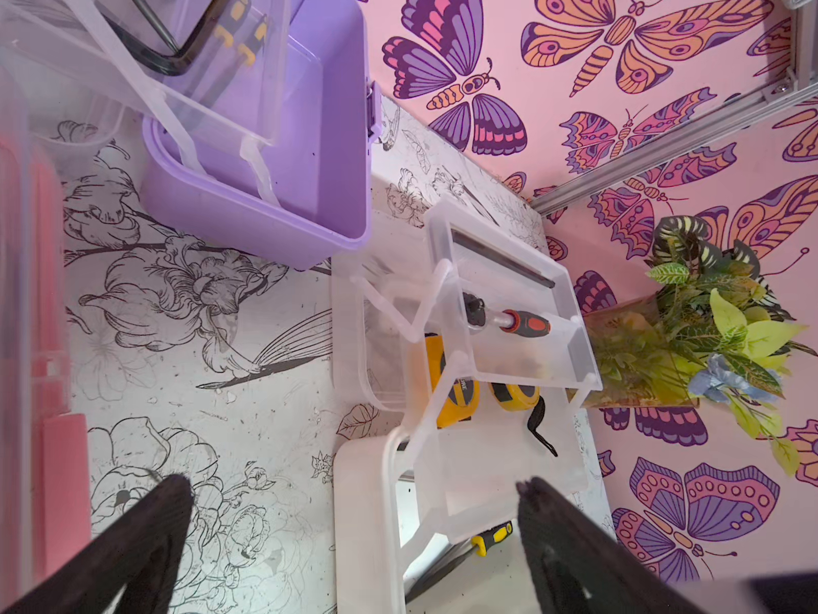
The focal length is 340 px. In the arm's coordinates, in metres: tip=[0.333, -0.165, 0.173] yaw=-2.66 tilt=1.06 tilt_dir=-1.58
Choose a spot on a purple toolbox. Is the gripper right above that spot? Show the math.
Purple toolbox: at (255, 202)
Spot straight below the gripper: (184, 477)
Offset right in the image ≈ -0.009 m, after correcting for the viewing angle (in raw pixels, the point is right of the landing spot)
Offset up in the image ≈ 0.139 m
Image right, in the arm's axes = (cos(yaw), sin(yaw)) = (cos(-2.66), sin(-2.66)) = (-0.886, -0.463)
Image up, in the arm's axes = (-sin(yaw), cos(yaw)) = (0.463, -0.886)
Move = offset right × image right + offset up × image up = -0.009 × (-0.886, -0.463) + 0.139 × (0.463, -0.886) = (0.072, -0.119) m
New position = tip + move = (0.333, -0.165) + (0.072, -0.119) = (0.405, -0.284) m
Length of the move = √(0.072² + (-0.119)²) = 0.139 m
Lined up (within 0.02 m)? 0.139 ≥ 0.02, so no
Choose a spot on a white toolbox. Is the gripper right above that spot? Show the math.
White toolbox: at (362, 532)
Spot straight below the gripper: (184, 477)
Offset right in the image ≈ 0.112 m
Offset up in the image ≈ -0.035 m
Image right, in the arm's axes = (cos(yaw), sin(yaw)) = (cos(-2.66), sin(-2.66)) = (-0.886, -0.463)
Image up, in the arm's axes = (-sin(yaw), cos(yaw)) = (0.463, -0.886)
Move = offset right × image right + offset up × image up = 0.112 × (-0.886, -0.463) + (-0.035) × (0.463, -0.886) = (-0.115, -0.021) m
New position = tip + move = (0.333, -0.165) + (-0.115, -0.021) = (0.218, -0.186) m
Length of the move = √((-0.115)² + (-0.021)²) = 0.117 m
Lined up (within 0.02 m)? 0.117 ≥ 0.02, so no
